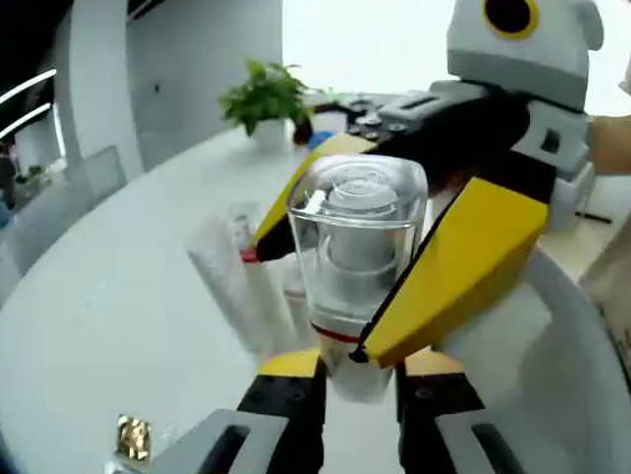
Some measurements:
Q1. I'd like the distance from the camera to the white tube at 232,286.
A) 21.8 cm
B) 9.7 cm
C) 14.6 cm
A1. A

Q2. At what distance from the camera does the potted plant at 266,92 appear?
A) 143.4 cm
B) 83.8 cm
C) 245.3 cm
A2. B

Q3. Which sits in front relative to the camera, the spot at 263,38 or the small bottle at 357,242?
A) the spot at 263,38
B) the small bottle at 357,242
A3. B

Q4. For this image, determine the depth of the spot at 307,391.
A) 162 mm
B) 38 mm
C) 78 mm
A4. C

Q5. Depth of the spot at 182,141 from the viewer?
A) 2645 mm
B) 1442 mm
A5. A

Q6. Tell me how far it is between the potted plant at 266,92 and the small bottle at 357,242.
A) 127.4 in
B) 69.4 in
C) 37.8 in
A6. C

